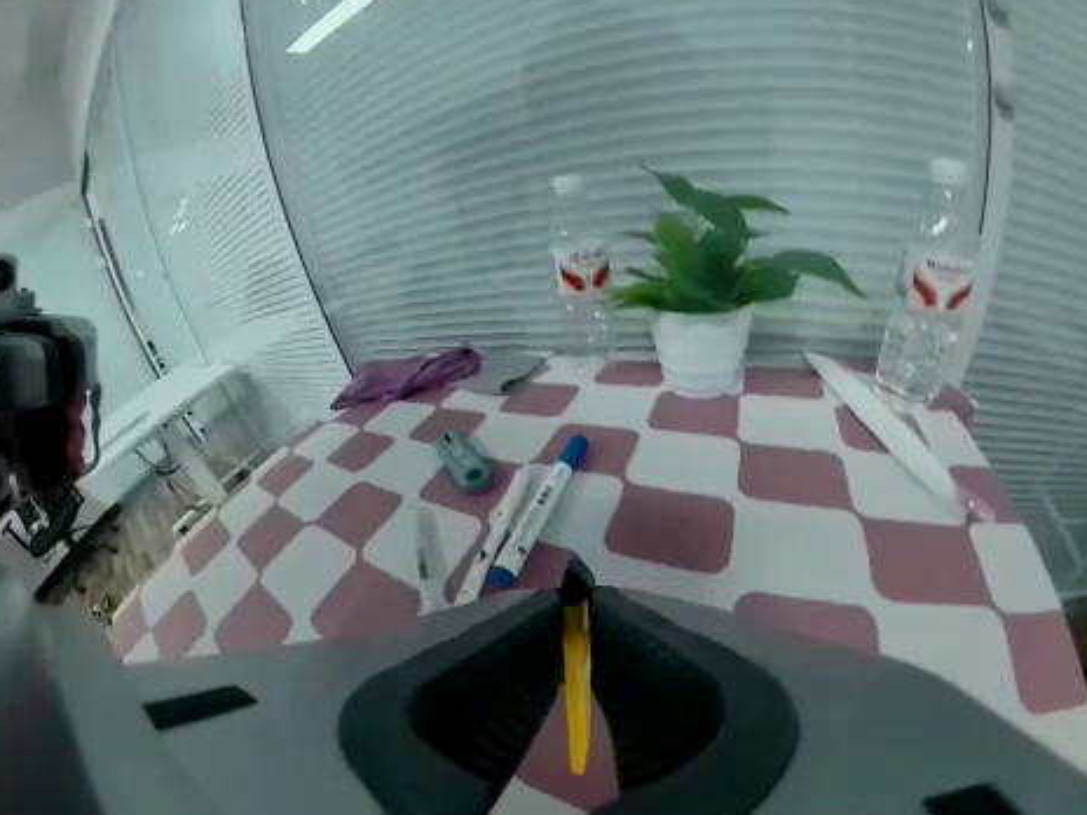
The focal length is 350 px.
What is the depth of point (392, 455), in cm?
36.0
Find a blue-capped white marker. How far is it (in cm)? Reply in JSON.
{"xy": [525, 532], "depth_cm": 23.5}
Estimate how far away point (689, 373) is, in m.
0.337
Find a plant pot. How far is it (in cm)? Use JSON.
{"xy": [703, 350], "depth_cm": 31.4}
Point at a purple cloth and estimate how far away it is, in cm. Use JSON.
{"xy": [406, 375], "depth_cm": 47.9}
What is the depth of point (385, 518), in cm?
28.1
